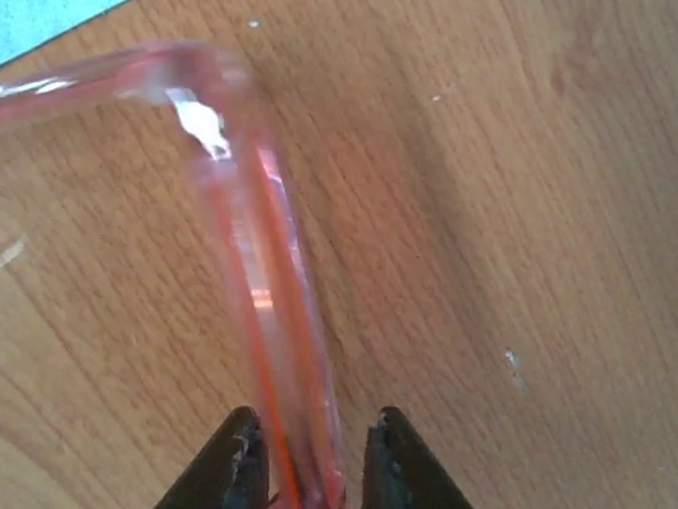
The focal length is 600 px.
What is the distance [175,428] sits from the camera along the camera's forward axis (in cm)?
10.3

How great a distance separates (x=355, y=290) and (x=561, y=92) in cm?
5.0

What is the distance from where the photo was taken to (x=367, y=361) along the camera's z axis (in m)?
0.108

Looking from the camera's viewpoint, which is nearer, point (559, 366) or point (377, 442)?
point (377, 442)

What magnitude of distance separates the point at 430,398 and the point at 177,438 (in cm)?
4.6

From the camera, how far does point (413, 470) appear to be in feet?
0.237

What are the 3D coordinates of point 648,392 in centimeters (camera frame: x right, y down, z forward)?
(6.1, 2.7, 12.2)

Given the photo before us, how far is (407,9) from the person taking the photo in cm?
9.7

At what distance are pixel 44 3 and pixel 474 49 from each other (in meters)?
0.069

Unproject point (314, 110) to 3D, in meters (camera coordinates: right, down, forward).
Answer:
(-0.004, -0.024, 0.097)

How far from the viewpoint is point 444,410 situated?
0.372 feet

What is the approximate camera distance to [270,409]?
0.344ft

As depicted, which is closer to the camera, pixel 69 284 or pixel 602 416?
pixel 69 284

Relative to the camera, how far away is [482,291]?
0.361ft

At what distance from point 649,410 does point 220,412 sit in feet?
0.279

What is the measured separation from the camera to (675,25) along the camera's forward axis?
0.107m

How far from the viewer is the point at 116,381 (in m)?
0.099

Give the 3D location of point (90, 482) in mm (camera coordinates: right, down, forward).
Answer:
(-43, 39, 102)

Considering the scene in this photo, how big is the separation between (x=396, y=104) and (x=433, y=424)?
5.9 centimetres

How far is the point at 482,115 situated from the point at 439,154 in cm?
1.0

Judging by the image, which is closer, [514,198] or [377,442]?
[377,442]
